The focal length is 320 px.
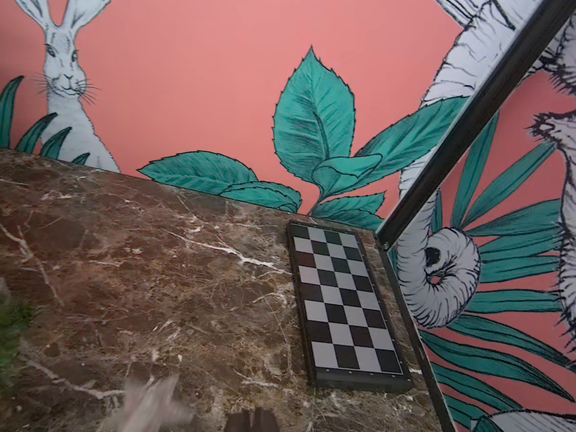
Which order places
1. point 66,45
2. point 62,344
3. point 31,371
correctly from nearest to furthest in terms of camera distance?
point 31,371 < point 62,344 < point 66,45

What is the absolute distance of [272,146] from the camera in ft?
2.017

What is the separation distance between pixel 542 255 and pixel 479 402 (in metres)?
0.209

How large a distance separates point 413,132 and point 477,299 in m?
0.290

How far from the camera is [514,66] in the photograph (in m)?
0.545

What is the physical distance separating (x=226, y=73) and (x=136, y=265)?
32.3cm

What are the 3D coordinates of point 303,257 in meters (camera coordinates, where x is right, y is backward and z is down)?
(0.023, -0.536, 0.068)

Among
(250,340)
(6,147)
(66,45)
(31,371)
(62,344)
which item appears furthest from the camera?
(6,147)

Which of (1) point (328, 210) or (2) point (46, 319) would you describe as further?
(1) point (328, 210)

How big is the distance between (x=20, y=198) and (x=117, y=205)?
0.471 ft

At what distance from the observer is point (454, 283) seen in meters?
0.567

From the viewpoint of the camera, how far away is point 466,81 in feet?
1.910

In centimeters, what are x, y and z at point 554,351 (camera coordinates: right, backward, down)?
(31.1, -40.5, 15.2)

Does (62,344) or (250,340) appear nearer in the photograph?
(62,344)

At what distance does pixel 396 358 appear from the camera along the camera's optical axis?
0.451m

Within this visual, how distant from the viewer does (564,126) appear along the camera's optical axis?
0.471m

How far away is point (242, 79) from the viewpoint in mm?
539

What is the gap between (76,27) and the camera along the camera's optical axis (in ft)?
1.517

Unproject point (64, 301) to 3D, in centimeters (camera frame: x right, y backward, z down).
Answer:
(-28.7, -36.2, 10.2)

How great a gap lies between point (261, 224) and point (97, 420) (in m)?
0.393

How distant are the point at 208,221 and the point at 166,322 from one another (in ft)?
0.683

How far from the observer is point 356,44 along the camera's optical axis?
53.3 centimetres

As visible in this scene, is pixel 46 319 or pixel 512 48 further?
pixel 512 48
